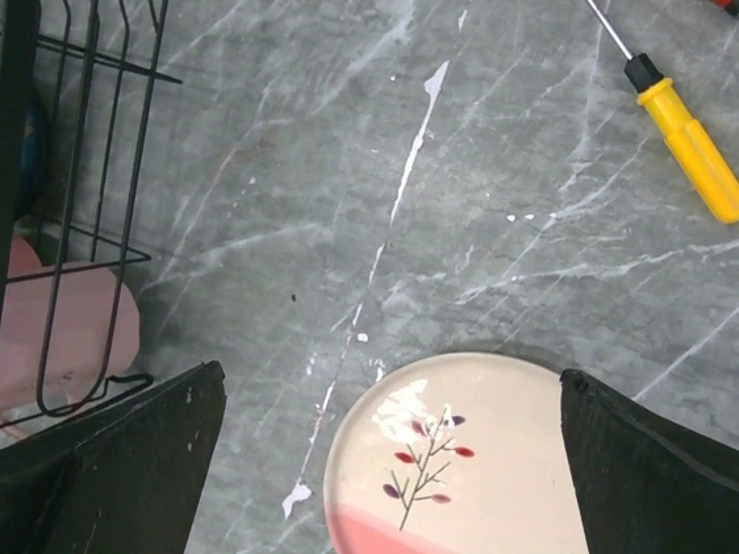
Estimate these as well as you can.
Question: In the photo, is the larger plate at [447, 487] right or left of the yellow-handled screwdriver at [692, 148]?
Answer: left

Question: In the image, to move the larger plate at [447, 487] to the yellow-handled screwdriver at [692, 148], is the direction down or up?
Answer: up

